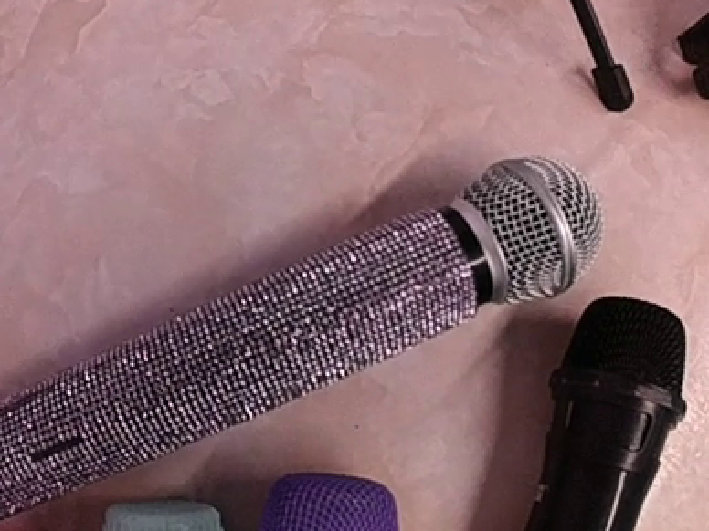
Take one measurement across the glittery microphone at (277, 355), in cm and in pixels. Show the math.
Physical size ≈ 3.8 cm
Edge pixels: (249, 286), (295, 399)
Size in pixels = sqrt((295 - 249)^2 + (399 - 286)^2) = 122 px
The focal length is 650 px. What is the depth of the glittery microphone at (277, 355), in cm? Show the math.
Distance = focal length * physical size / size in pixels = 650 * 3.8 / 122 = 20.2 cm
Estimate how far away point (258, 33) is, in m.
0.25
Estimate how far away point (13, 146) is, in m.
0.23
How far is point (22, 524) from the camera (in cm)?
20.0
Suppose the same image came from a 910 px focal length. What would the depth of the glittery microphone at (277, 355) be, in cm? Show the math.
Distance = focal length * physical size / size in pixels = 910 * 3.8 / 122 = 28.3 cm
